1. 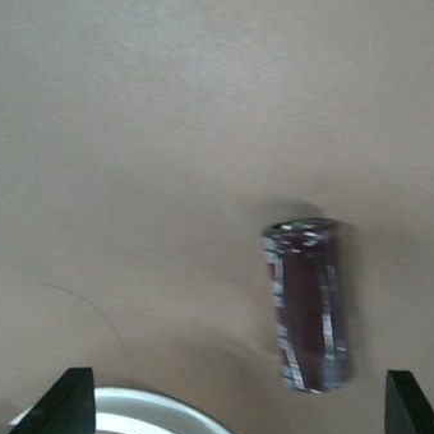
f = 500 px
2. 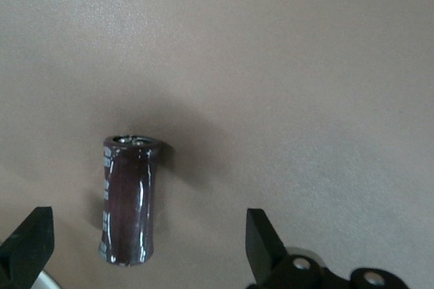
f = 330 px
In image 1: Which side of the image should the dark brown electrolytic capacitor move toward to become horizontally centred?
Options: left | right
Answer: left
